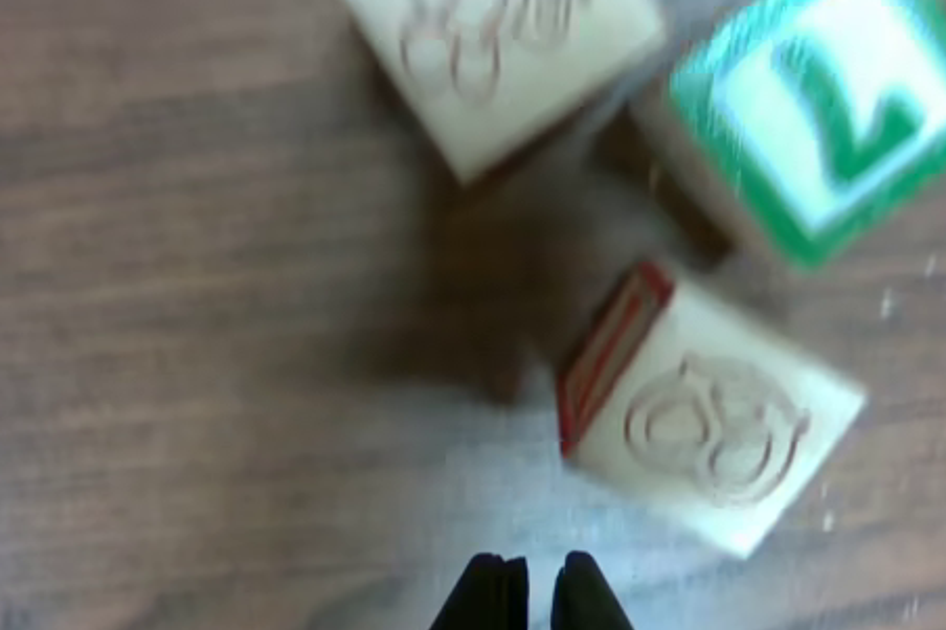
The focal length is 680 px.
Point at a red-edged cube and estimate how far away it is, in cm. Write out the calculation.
Pixel: (712, 411)
Edge pixels: (639, 499), (755, 320)
Size in pixels = sqrt((755 - 639)**2 + (499 - 320)**2) = 213 px
Physical size ~ 2.9 cm
Depth = focal length * physical size / size in pixels = 680 * 2.9 / 213 = 9.3 cm
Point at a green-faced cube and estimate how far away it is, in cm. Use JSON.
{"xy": [831, 101], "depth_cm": 7.8}
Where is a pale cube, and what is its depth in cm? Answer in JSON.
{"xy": [494, 49], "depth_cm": 7.7}
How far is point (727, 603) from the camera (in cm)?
13.4
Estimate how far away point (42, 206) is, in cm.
11.4
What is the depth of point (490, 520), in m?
0.13
